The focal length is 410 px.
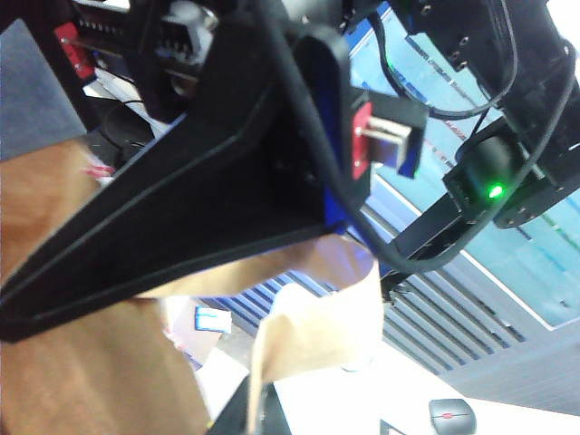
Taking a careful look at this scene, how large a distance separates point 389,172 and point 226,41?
984mm

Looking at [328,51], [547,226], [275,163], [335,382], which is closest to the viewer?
[328,51]

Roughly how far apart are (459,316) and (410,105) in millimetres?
1260

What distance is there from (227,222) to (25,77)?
0.09 m

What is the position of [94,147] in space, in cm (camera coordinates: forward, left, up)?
(60.3, 29.6, 10.4)

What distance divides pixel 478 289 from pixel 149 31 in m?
1.20

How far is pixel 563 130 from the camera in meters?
0.30

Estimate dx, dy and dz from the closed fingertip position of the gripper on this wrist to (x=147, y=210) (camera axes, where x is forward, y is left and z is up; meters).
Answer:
(0.001, 0.026, 0.040)

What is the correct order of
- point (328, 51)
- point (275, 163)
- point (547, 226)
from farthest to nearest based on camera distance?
1. point (547, 226)
2. point (275, 163)
3. point (328, 51)

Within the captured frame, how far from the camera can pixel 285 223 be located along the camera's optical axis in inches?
4.61

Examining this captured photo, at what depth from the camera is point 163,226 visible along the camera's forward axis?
0.10 meters

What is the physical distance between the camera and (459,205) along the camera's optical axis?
16.13 inches

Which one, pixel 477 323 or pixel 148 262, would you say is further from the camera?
pixel 477 323

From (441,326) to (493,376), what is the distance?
25.5 centimetres

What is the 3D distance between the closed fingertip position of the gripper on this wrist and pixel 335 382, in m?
0.57

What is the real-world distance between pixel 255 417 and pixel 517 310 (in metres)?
1.27

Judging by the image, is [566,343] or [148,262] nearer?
[148,262]

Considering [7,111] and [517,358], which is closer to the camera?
[7,111]

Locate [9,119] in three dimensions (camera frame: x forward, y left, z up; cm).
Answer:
(14.0, 9.8, 3.4)

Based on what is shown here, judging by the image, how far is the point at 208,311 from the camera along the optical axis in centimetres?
146.2

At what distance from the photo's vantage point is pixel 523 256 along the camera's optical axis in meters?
1.08

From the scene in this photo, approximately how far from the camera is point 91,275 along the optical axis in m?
0.10

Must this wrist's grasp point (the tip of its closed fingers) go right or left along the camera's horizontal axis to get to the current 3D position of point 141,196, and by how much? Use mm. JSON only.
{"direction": "left", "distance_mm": 25}

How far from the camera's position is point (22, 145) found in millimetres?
147

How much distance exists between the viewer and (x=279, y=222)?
11.7 cm

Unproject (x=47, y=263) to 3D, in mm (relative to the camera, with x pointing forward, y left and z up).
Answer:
(88, 53, -10)

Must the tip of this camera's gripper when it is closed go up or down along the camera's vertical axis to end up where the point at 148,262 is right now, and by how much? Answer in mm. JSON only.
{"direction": "up", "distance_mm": 27}
